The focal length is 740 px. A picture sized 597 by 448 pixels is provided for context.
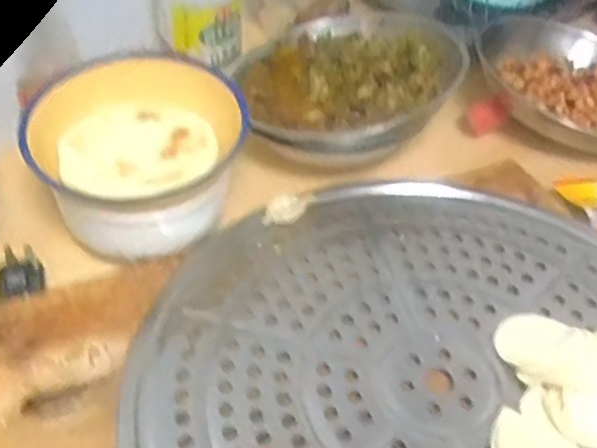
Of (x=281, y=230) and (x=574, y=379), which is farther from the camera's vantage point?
(x=281, y=230)

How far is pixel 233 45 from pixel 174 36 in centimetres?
6.4

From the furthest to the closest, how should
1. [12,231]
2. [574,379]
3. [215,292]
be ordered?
[12,231] → [215,292] → [574,379]

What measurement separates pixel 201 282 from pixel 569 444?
11.20 inches

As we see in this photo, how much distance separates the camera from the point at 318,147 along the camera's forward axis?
64.8 cm

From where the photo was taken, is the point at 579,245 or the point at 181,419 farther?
the point at 579,245

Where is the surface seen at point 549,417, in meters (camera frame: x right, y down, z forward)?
(0.161, 0.124, 0.475)

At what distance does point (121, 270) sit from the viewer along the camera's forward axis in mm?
596

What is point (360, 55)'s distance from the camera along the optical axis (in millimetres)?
754

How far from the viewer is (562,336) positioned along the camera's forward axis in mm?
513

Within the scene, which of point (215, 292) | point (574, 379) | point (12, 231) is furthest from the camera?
point (12, 231)

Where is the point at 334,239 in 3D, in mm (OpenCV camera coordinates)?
(29, 13, 606)

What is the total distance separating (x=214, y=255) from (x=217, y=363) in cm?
11.0

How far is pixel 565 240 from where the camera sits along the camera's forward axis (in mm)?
617

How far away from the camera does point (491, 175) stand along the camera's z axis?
69.3 centimetres

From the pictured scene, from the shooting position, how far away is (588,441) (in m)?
0.465

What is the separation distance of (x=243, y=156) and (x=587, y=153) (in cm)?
33.3

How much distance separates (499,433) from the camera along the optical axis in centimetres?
47.6

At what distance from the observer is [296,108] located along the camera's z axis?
696 millimetres

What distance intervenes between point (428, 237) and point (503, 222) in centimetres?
6.9

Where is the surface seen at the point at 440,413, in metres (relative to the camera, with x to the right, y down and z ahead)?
(0.094, 0.126, 0.493)

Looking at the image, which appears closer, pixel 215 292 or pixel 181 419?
pixel 181 419

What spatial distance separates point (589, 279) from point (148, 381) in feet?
1.146
